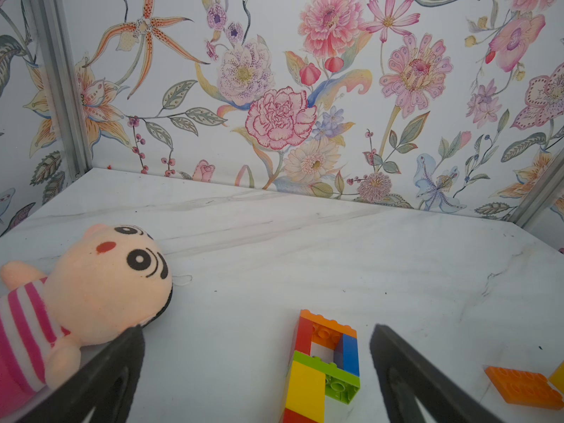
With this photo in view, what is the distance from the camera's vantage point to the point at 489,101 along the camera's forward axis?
0.60 metres

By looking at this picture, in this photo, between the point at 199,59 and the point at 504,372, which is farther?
the point at 199,59

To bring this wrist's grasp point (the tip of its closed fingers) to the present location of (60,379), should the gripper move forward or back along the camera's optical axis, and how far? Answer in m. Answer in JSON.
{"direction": "forward", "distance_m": 0.060}

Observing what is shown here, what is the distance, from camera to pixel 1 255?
26.7 cm

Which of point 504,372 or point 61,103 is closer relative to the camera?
point 504,372

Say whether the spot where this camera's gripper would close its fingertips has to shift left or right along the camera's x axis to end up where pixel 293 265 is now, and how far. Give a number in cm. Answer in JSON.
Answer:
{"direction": "right", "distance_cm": 2.6}

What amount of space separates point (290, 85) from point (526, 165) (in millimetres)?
683

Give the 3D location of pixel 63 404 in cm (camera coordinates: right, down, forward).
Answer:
(-5.5, 4.5, 5.5)

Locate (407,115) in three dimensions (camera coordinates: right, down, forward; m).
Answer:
(0.289, -0.211, 0.583)

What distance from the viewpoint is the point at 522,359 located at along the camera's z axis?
0.34m

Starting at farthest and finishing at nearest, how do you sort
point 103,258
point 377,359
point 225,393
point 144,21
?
1. point 144,21
2. point 225,393
3. point 103,258
4. point 377,359

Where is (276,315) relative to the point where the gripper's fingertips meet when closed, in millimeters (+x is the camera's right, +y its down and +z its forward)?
(2, 73, 204)

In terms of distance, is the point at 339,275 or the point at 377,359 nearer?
the point at 377,359

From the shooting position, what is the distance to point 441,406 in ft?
0.22

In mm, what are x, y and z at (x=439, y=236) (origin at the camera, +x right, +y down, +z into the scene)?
(349, 52, 573)

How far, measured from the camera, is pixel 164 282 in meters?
0.22

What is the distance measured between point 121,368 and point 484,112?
2.634 ft

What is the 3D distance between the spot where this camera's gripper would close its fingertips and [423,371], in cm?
5.5

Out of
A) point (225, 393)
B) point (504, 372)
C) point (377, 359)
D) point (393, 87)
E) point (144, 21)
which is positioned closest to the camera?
point (377, 359)

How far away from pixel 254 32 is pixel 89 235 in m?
0.44

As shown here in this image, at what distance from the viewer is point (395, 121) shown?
1.921 feet

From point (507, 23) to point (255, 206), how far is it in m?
0.62

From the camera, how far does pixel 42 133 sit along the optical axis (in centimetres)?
40.2

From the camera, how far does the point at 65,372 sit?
158 millimetres

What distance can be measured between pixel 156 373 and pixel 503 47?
0.82m

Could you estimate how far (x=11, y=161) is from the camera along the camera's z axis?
1.149 feet

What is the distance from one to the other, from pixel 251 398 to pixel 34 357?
17.7 cm
